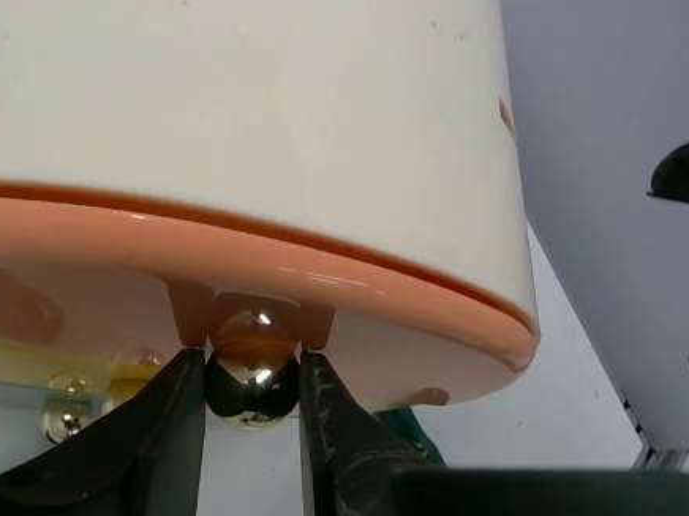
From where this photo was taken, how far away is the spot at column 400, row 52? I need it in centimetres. 13.7 centimetres
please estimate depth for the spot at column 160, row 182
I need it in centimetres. 9.8 centimetres
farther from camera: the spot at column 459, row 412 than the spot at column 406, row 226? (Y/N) Y
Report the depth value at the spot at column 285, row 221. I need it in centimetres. 10.7 centimetres
